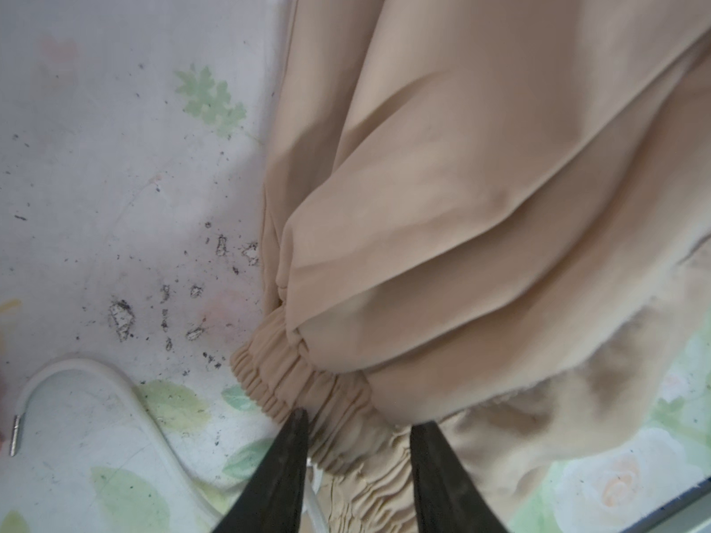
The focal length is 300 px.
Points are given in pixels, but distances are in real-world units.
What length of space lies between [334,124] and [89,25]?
0.117 meters

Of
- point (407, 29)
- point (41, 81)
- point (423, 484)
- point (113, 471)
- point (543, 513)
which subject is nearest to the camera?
point (423, 484)

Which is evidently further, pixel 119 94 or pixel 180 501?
pixel 180 501

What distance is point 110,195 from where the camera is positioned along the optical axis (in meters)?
0.141

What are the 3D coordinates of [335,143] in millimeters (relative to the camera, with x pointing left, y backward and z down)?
(8, -128, -50)

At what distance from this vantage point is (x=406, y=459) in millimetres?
104

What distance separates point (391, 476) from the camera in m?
0.106

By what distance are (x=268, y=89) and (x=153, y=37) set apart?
0.054 m

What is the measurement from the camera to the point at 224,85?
0.453ft

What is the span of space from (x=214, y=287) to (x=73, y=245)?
6.6 cm

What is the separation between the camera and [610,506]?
0.588ft

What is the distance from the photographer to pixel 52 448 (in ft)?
0.500

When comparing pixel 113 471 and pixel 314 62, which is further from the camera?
pixel 113 471

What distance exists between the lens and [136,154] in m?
0.139

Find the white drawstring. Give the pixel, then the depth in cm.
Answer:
(82, 364), 14.9 cm

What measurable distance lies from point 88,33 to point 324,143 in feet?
0.378

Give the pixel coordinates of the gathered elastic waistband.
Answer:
(297, 378)

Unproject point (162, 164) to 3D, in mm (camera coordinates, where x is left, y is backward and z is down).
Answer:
(90, -141, -45)

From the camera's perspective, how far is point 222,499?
0.161m
